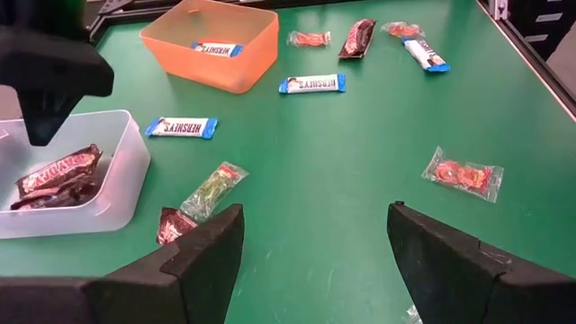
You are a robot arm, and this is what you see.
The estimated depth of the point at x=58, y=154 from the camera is 0.372 meters.
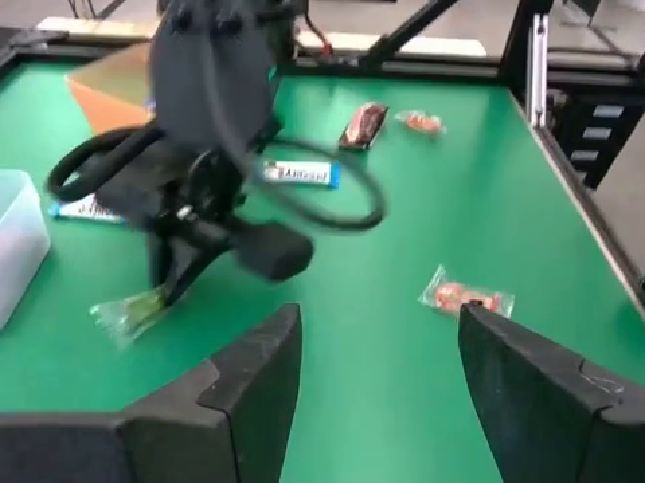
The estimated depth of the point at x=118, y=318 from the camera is 0.339 meters.
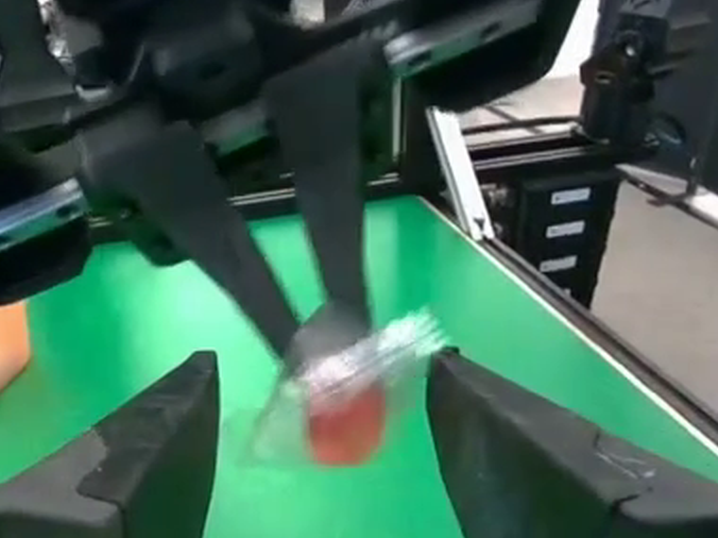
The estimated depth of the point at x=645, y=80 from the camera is 0.660 meters.
